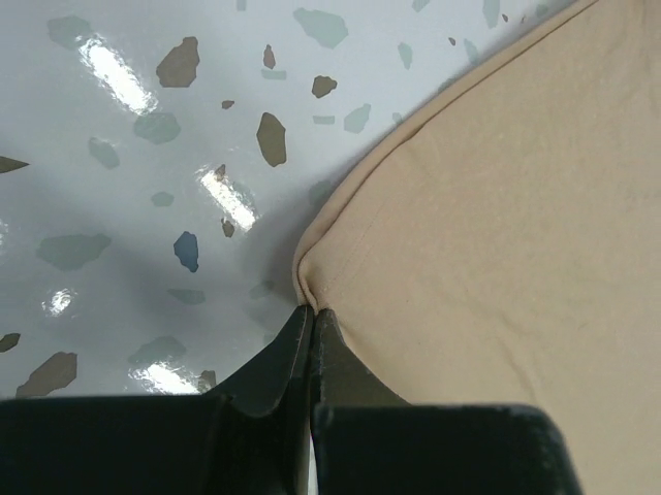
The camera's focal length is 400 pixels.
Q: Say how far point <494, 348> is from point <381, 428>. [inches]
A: Somewhere around 9.4 in.
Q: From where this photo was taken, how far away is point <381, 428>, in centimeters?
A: It's 3.2 cm away.
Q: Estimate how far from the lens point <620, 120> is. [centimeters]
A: That's 25.9 cm.
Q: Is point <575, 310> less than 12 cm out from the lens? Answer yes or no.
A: No.
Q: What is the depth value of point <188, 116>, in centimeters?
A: 14.7 cm.
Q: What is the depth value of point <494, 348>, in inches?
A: It's about 9.7 in away.
